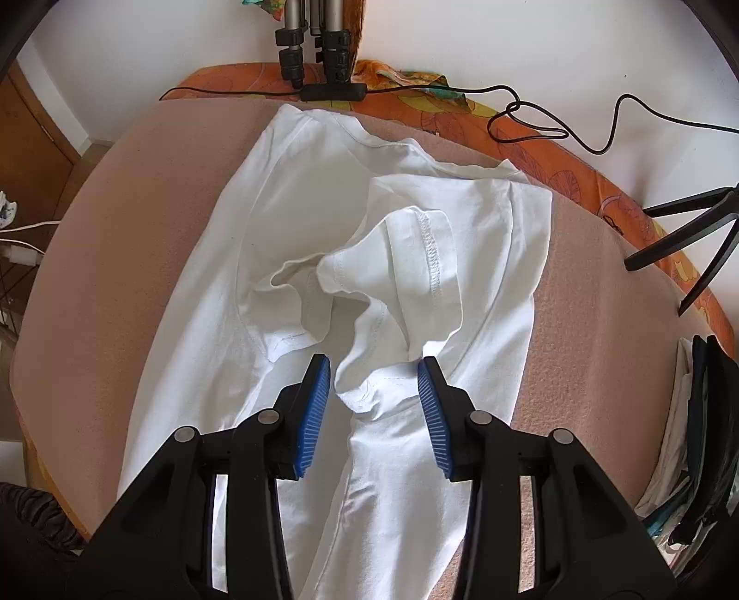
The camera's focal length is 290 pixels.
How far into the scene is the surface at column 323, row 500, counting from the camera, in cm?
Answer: 12.1 cm.
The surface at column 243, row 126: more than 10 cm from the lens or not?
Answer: Yes.
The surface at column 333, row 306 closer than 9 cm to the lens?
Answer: No.
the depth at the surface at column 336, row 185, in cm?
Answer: 19.0 cm.
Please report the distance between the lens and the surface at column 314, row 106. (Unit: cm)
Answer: 22.6 cm.
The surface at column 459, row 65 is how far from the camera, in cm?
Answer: 21.8 cm.
